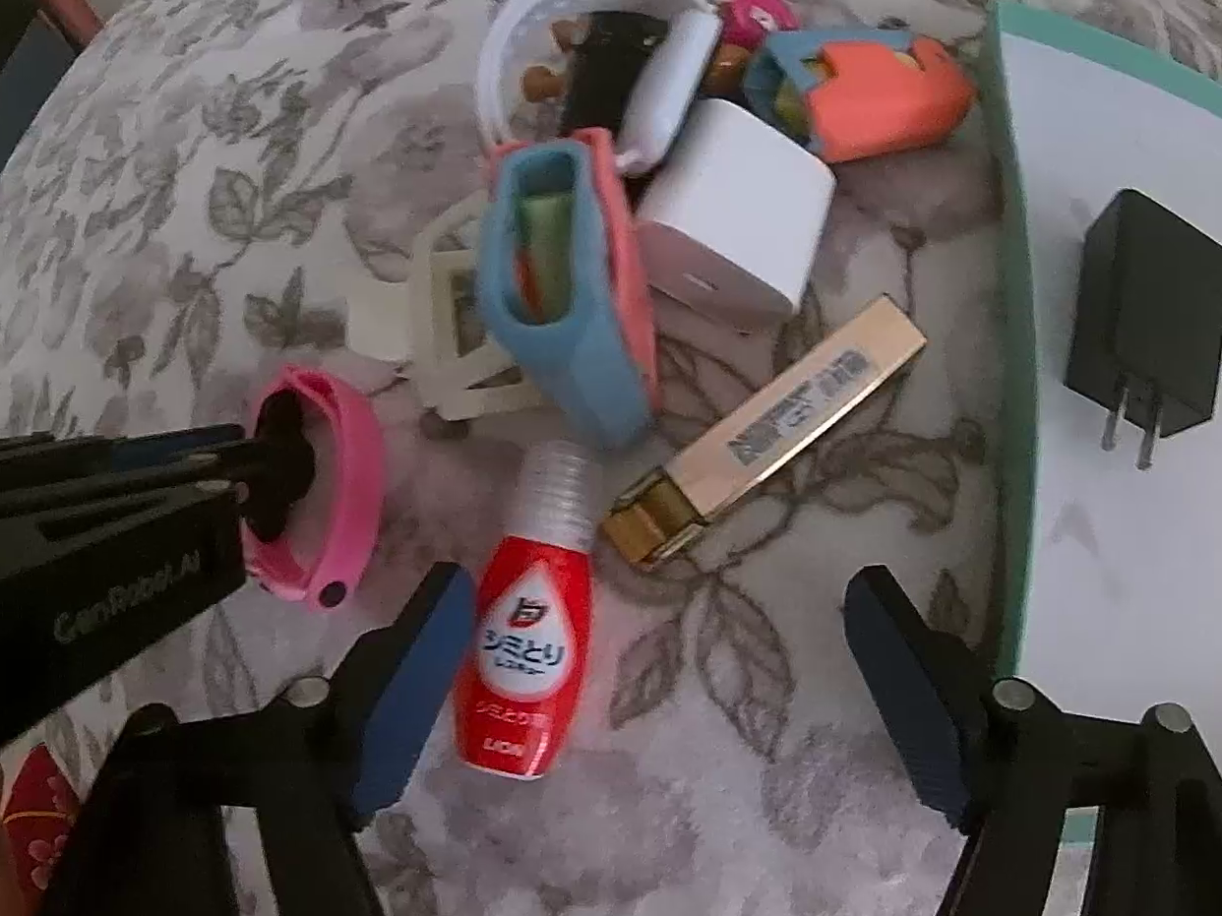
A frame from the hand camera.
The vertical direction in the picture that takes the red bottle to the gold bar-shaped case at [673, 503] is up.
The depth of the floral-patterned plush cloth at [263, 125] relative to the gold bar-shaped case at [673, 503], from the camera's perspective: farther.
the depth move for the pink wristband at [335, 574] to reach the floral-patterned plush cloth at [263, 125], relative to the camera, is farther
the floral-patterned plush cloth at [263, 125] is the destination; in depth from the camera, the red bottle goes farther
With respect to the pink wristband, the red bottle is positioned to the right in the frame.
From the camera's view, relative to the gold bar-shaped case at [673, 503], the pink wristband is on the left.
The red bottle is placed, relative to the floral-patterned plush cloth at [263, 125], to the right in this shot.
